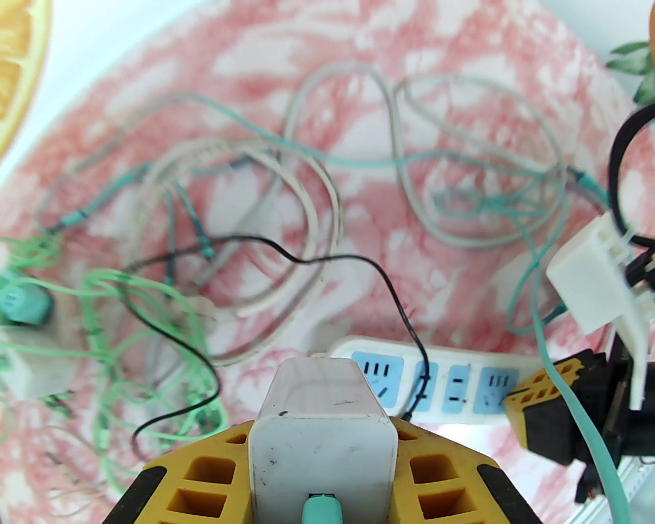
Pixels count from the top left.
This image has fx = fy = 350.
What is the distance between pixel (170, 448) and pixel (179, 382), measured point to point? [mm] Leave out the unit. 58
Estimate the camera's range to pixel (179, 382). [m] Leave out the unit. 0.231
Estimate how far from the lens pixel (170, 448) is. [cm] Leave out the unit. 22.1
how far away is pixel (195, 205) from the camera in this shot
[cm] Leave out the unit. 25.0
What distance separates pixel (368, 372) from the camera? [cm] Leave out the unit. 20.4
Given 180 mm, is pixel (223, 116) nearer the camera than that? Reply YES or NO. NO
